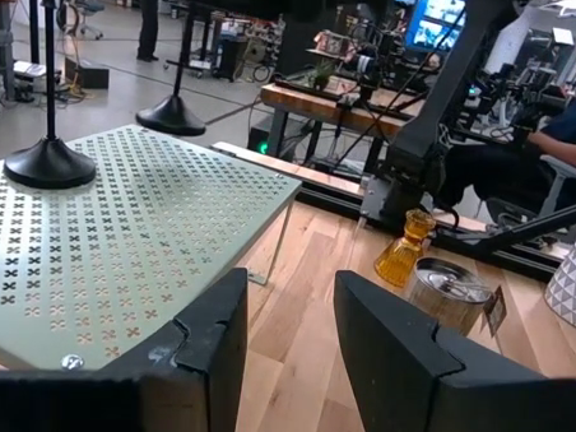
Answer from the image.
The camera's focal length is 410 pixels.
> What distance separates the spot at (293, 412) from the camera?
0.349 metres
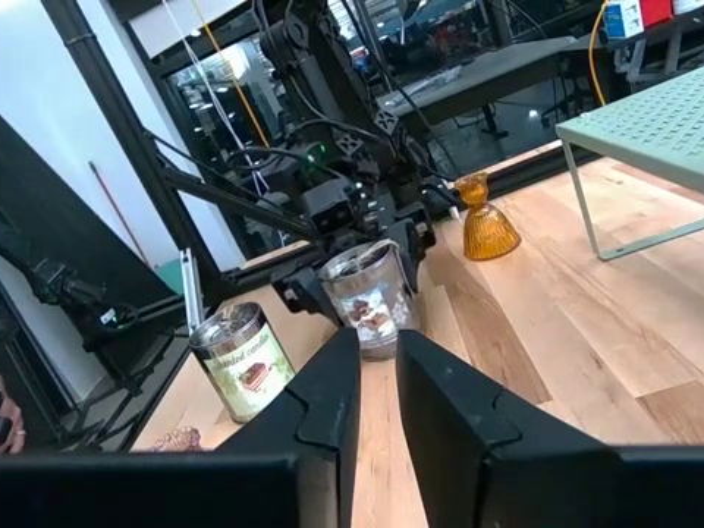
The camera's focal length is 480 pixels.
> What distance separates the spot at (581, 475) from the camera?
0.041 metres
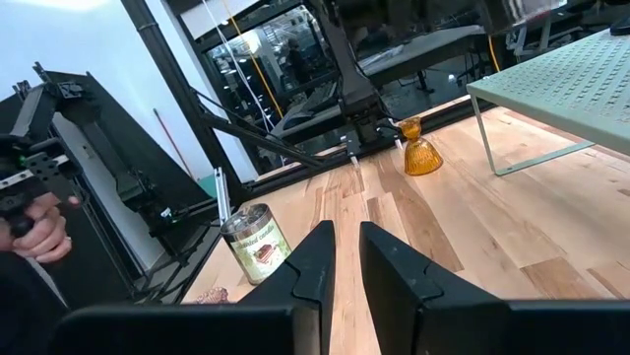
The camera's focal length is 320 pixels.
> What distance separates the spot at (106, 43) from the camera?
2.792 metres
